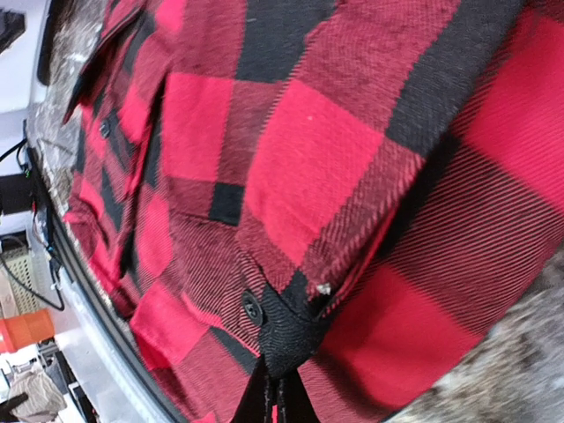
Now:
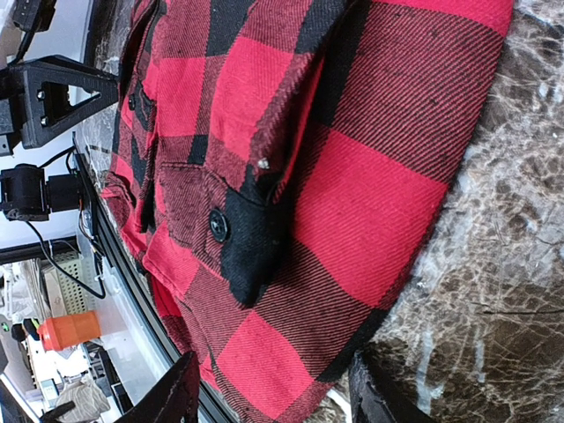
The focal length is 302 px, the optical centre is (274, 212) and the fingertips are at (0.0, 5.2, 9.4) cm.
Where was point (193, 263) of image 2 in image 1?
[194, 332]
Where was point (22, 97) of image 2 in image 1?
out of view
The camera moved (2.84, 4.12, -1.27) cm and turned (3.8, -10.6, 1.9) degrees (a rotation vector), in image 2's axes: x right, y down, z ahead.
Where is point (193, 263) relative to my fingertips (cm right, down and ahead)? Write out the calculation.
Match in image 1: (194, 332)
Lens distortion: too large to triangulate
Estimated depth ≈ 13.6 cm
Right of the camera ≈ -3.8 cm
Down from the camera ≈ 2.4 cm
Offset = (right, down, depth) - fingertips = (-3.8, 2.4, 13.6) - (0.0, 5.2, 9.4) = (-3.8, -2.8, 4.2) cm
If I closed now, would that point be between the fingertips? no
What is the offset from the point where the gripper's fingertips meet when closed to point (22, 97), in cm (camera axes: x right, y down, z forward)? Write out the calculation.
Match in image 1: out of view, so can't triangulate
Estimated depth ≈ 16.1 cm
Right of the camera ≈ -19.0 cm
Down from the camera ≈ -8.6 cm
Offset = (right, down, depth) - fingertips = (-19.0, -8.6, 16.1) - (0.0, 5.2, 9.4) = (-19.0, -13.8, 6.7) cm
If I closed now, would that point be between the fingertips? no
